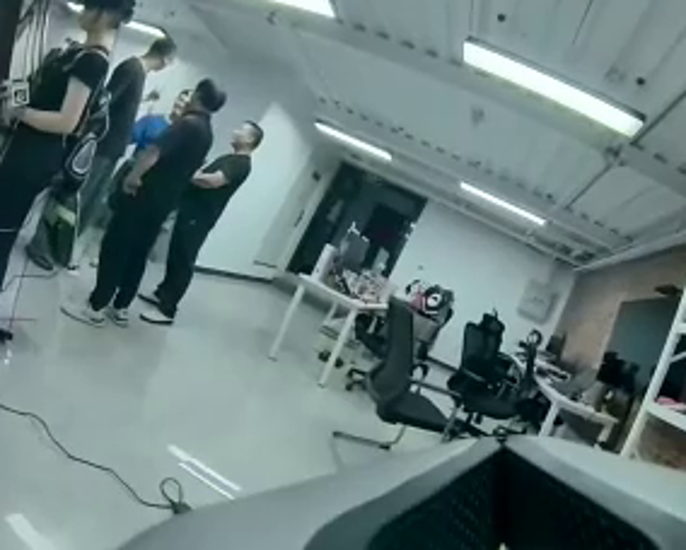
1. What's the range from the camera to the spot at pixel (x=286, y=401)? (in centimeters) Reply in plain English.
The range from the camera to the spot at pixel (x=286, y=401) is 241 centimetres.
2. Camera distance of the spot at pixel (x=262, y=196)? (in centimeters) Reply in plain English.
The spot at pixel (x=262, y=196) has a depth from the camera of 494 centimetres.
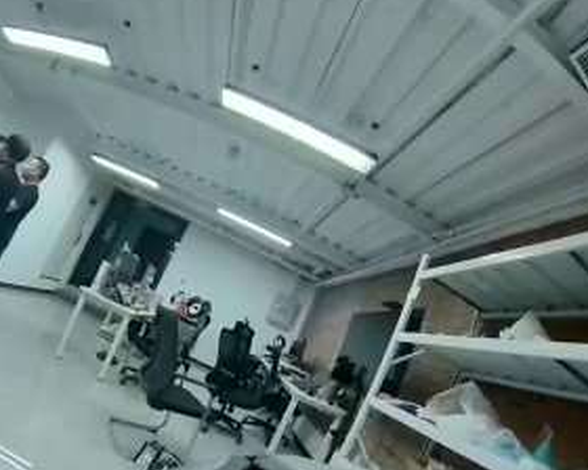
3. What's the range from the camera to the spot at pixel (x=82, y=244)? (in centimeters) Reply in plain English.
The range from the camera to the spot at pixel (x=82, y=244) is 415 centimetres.
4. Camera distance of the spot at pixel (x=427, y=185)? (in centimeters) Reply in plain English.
The spot at pixel (x=427, y=185) has a depth from the camera of 279 centimetres.
